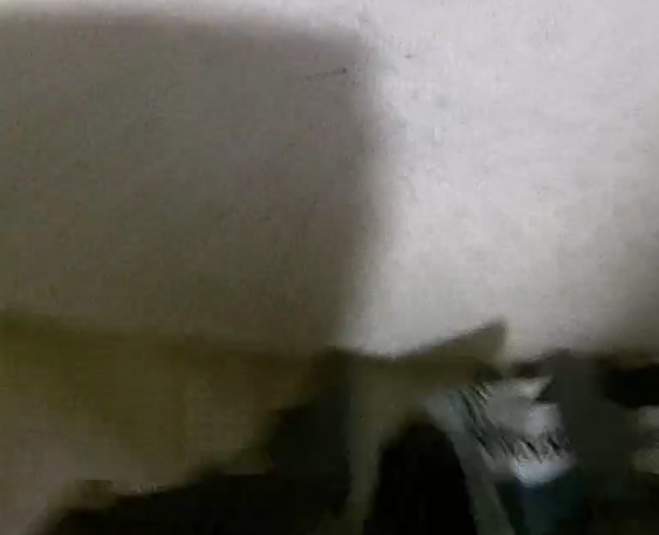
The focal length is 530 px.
Along the viewing direction, how far away is the spot at column 108, row 362 in mm? Roughly is fine. Answer: ~111 mm
Measure the spot at column 73, row 375 to the spot at column 626, row 318, straight line. (in mm) Roughly is fine. Answer: ~157 mm
From where the camera stands, is the spot at column 17, row 325 or the spot at column 558, row 293 closer? Answer: the spot at column 17, row 325
Range to the spot at column 514, row 349 in mm? Roughly is fine. Answer: ~139 mm
Estimate depth: the spot at column 626, row 318. (in mm) Roughly is fine. Answer: ~147 mm
Give an estimate of the distance between the spot at column 17, row 325 and the spot at column 108, row 362. (in mm) Roughly is fine. Answer: ~23 mm
What's the z-distance of the spot at column 73, row 375 from the camera in mm? Roughly is fine. Answer: ~107 mm
The spot at column 149, row 294 — depth in mm? Roughly is fine. Answer: ~115 mm
